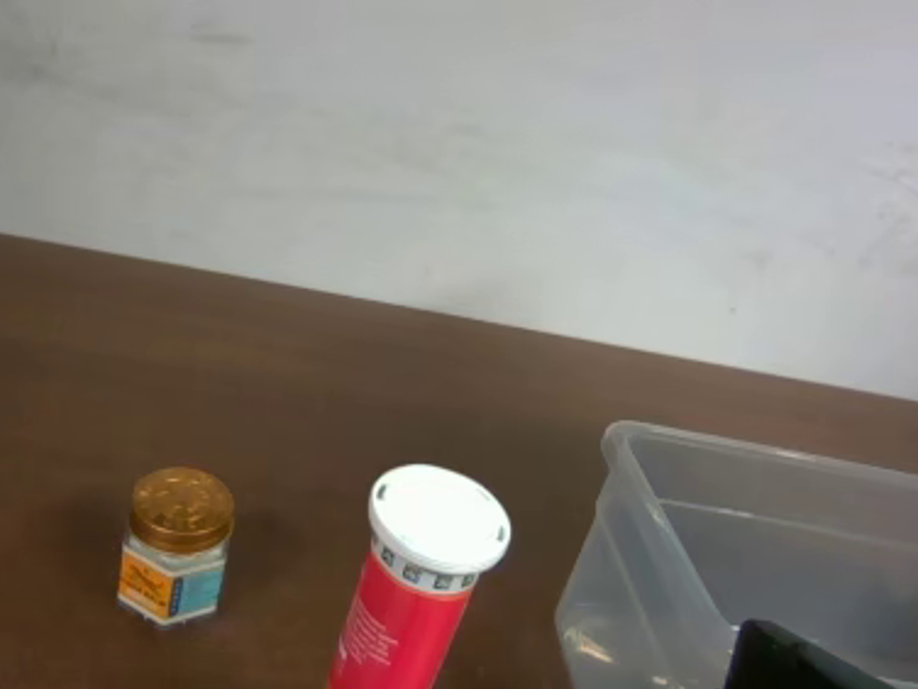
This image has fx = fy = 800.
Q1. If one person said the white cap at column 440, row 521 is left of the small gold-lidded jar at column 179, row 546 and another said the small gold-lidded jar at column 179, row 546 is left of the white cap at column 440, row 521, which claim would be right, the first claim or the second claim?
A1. The second claim.

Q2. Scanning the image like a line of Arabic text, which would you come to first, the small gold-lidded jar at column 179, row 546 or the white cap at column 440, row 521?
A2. The white cap.

